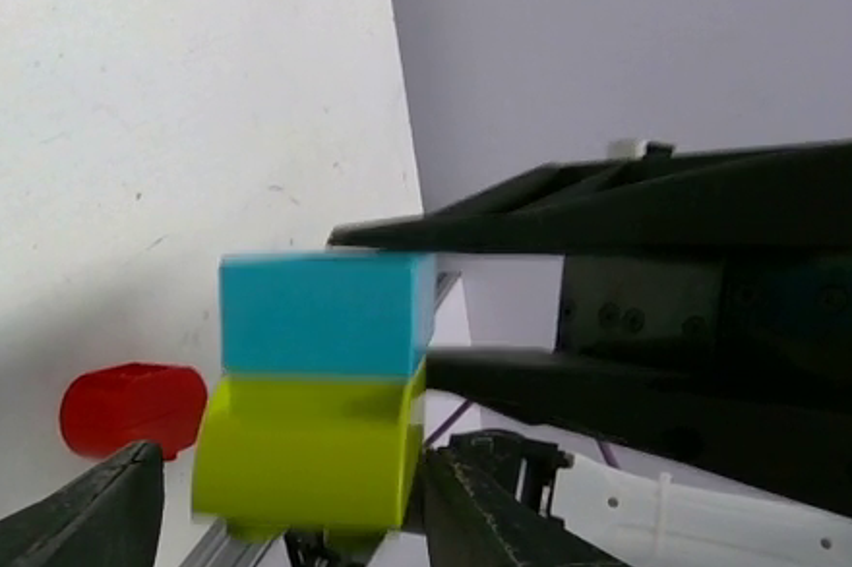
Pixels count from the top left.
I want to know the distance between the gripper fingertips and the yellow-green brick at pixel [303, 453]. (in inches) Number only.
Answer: 1.4
